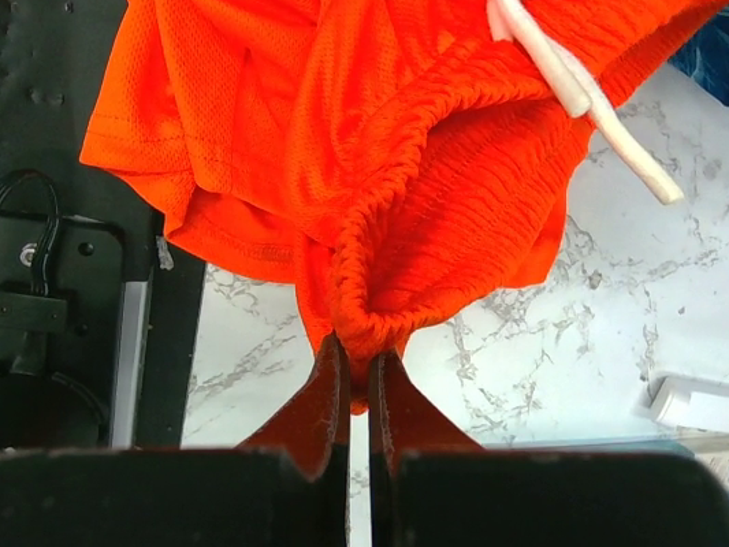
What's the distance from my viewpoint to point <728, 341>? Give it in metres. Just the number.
0.384

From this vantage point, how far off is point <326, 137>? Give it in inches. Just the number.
7.4

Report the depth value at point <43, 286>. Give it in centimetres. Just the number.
23.6

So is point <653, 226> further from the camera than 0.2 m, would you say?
yes

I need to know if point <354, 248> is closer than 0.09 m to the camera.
no

